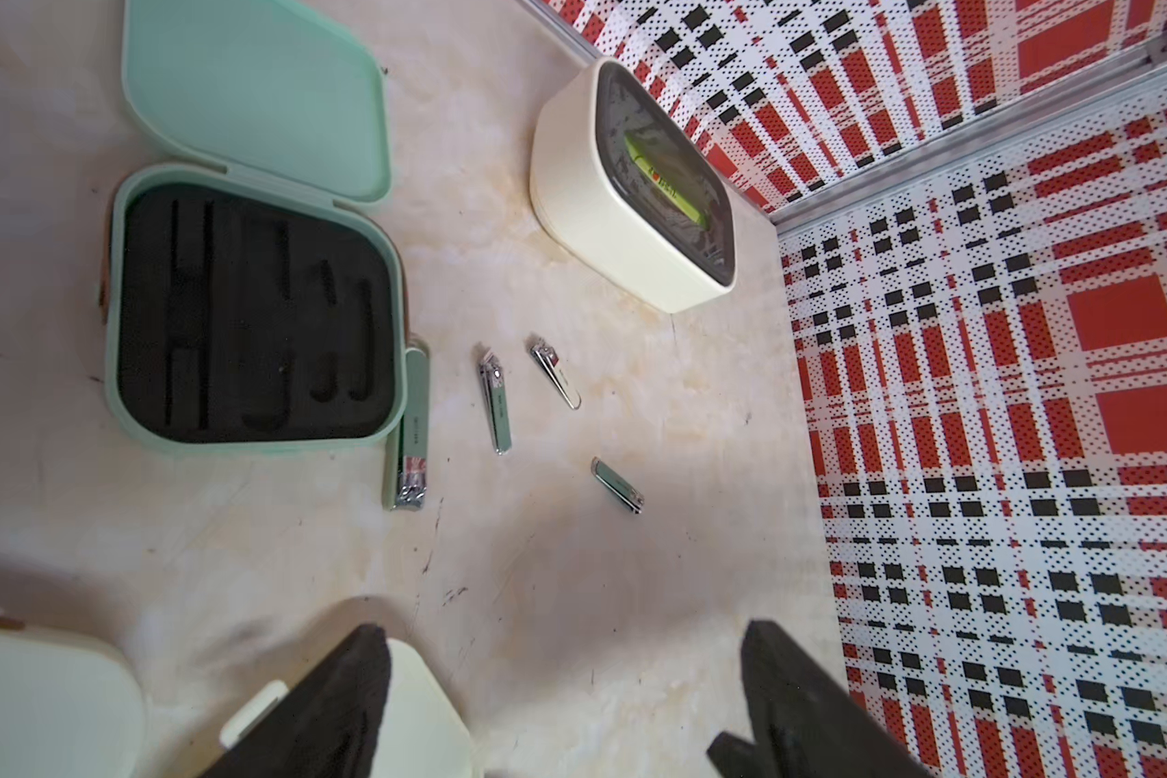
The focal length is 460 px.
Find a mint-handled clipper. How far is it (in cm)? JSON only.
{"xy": [408, 439], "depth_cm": 22.7}
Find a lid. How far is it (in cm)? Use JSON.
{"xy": [253, 83], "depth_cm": 21.1}
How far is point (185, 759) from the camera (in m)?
0.16
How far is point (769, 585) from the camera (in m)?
0.50
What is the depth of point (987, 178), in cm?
62.0
